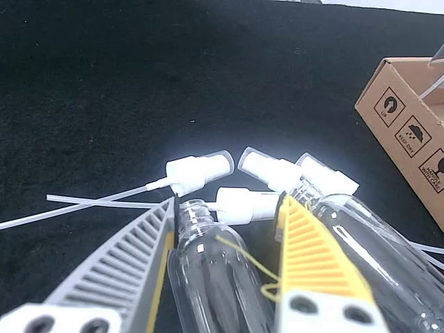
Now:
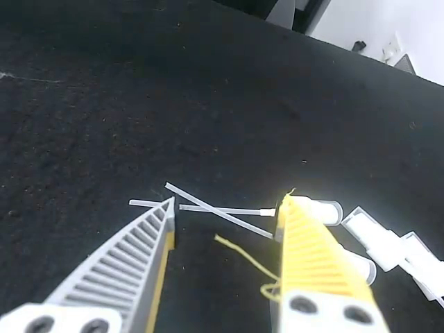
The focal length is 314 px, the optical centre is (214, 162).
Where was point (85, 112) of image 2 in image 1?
out of view
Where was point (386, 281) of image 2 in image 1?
hidden
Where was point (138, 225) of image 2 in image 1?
on the gripper
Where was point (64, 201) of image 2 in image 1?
out of view
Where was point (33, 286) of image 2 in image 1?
out of view
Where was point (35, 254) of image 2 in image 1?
out of view
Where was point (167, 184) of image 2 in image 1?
[40, 194]
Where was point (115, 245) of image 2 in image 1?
on the gripper
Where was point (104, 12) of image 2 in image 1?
out of view
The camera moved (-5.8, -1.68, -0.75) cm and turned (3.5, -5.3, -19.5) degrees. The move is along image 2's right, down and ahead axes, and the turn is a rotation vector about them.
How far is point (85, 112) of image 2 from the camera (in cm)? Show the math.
Match in image 1: out of view, so can't triangulate
Depth by eye ≈ 22.5 cm
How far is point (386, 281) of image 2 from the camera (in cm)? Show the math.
Match in image 1: hidden, so can't triangulate
Depth by eye ≈ 20.4 cm
